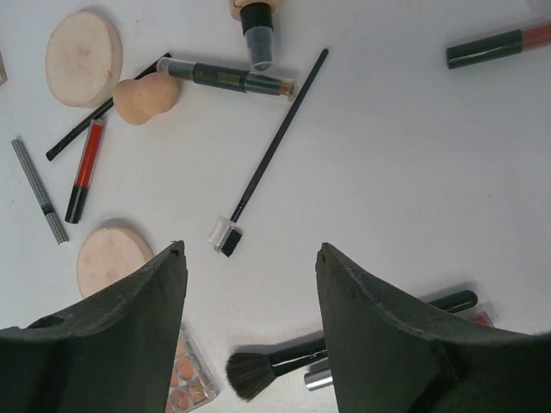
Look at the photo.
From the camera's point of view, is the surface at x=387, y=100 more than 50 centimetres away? nope
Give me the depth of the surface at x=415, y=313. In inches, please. 3.2
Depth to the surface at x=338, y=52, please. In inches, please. 10.6
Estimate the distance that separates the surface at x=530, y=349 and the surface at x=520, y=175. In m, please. 0.229
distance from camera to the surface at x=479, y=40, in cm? 23.0
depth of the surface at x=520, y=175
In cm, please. 23.3
